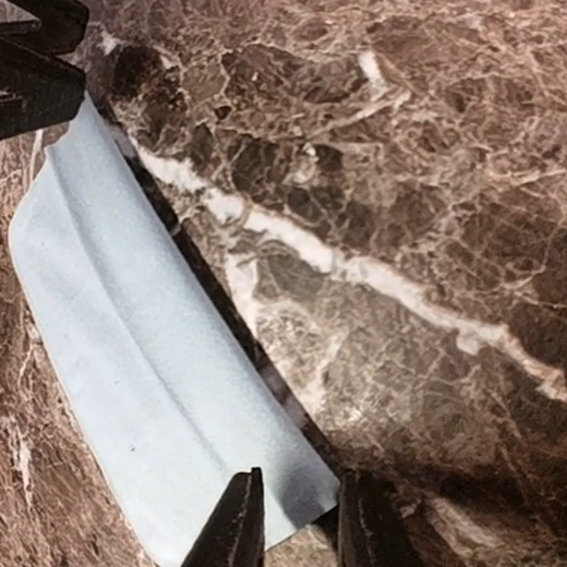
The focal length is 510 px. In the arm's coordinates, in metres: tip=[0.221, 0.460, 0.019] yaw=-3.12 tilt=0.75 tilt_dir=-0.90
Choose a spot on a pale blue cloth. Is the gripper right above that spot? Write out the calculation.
Pale blue cloth: at (174, 411)
Where the gripper would land: (315, 484)
Gap right in the picture ≈ -0.040 m
Gap up in the picture ≈ 0.011 m
Picture right, in the arm's axes = (cos(yaw), sin(yaw)) = (cos(-3.12), sin(-3.12)) = (-1.000, -0.022)
Picture up, in the arm's axes = (-sin(yaw), cos(yaw)) = (0.022, -1.000)
Move = gap right × picture right + gap up × picture up = -0.040 × (-1.000, -0.022) + 0.011 × (0.022, -1.000) = (0.040, -0.010) m
New position = tip + move = (0.221, 0.460) + (0.040, -0.010) = (0.261, 0.450) m
Distance to move = √(0.040² + (-0.010)²) = 0.041 m
Lined up (within 0.02 m)? 0.041 ≥ 0.02, so no
